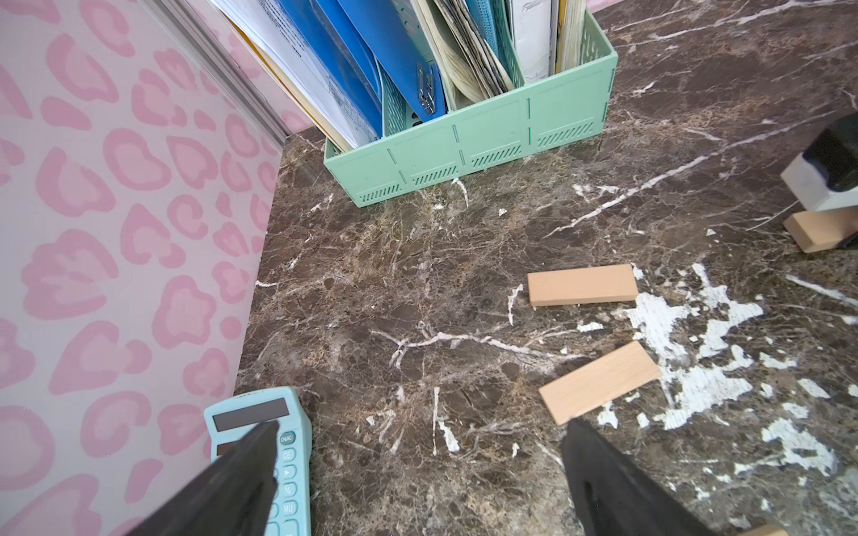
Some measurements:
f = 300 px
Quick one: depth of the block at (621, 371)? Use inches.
9.6 in
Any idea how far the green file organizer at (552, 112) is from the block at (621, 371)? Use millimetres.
253 mm
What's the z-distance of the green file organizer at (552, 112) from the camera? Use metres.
0.328 m
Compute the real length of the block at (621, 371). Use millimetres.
90 mm
